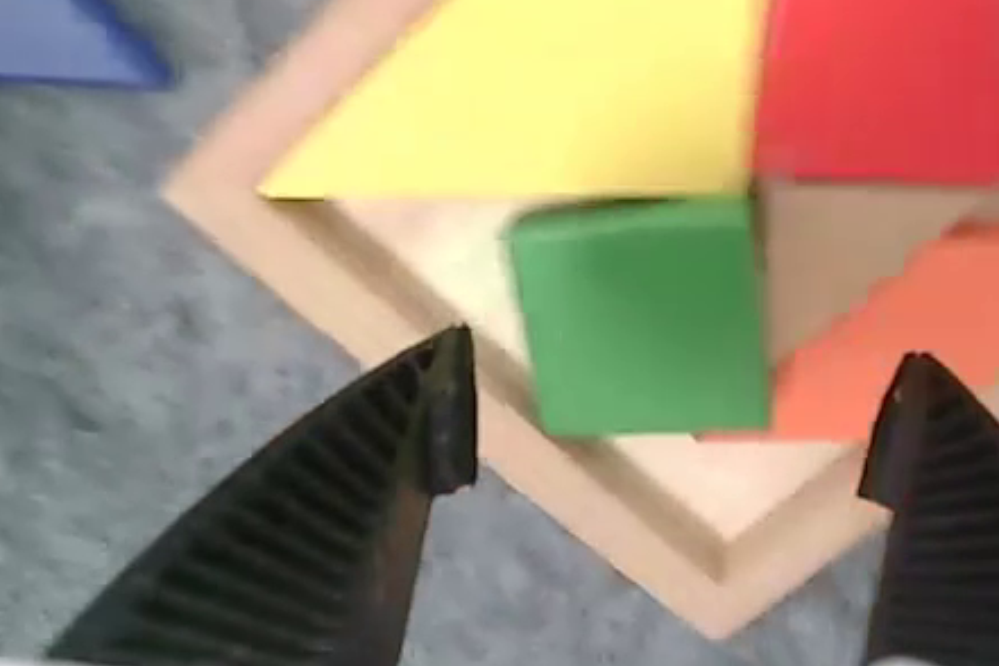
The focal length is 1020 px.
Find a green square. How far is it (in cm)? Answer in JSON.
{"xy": [639, 295], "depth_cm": 14.9}
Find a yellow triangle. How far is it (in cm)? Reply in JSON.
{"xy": [583, 66], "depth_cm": 14.0}
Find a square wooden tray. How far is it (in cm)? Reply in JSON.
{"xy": [714, 533], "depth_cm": 17.8}
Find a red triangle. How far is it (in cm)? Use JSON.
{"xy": [911, 55], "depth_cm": 14.1}
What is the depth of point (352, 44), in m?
0.138
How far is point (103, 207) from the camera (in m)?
0.157
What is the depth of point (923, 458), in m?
0.102
